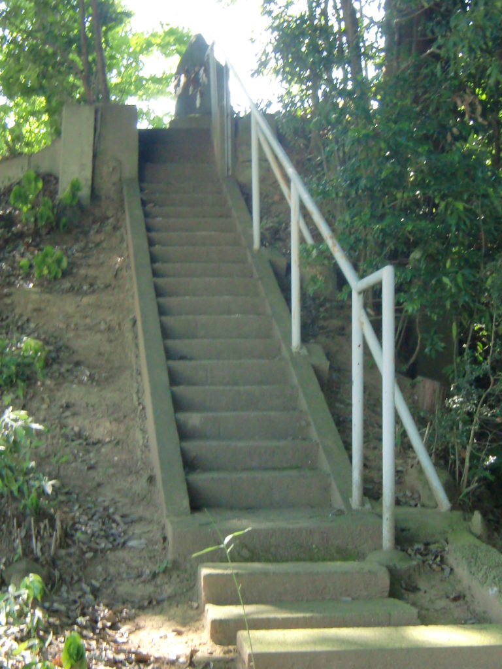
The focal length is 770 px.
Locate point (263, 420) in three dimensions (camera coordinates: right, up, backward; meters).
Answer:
(0.08, -0.53, -4.81)

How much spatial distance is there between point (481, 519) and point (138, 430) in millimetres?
2102

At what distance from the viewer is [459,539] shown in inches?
161

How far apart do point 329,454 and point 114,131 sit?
15.2 feet

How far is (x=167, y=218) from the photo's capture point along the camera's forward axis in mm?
7078

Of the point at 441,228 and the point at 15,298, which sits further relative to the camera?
the point at 15,298

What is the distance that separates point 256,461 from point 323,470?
400 mm

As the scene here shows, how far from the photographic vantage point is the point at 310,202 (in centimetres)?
471

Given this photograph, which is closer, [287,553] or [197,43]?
[287,553]

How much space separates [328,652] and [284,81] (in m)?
4.63

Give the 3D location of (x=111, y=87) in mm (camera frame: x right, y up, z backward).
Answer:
(-2506, 4430, -13898)

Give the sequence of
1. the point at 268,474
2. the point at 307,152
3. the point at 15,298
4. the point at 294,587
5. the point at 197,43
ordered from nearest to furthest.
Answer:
the point at 294,587
the point at 268,474
the point at 15,298
the point at 307,152
the point at 197,43

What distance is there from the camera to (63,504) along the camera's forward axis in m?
4.14

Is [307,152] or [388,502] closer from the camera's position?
[388,502]

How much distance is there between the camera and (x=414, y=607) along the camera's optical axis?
3.45 meters

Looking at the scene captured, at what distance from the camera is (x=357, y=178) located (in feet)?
16.7

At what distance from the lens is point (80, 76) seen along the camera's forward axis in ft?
30.7

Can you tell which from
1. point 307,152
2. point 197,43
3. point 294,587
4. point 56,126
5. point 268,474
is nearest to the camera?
point 294,587

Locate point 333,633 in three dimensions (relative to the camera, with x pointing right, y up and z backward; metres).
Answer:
(0.33, -1.18, -3.06)

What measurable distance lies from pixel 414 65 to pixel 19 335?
134 inches

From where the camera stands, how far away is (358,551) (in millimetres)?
3996

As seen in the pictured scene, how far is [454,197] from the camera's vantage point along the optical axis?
483 cm

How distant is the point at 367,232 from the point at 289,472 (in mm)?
1732
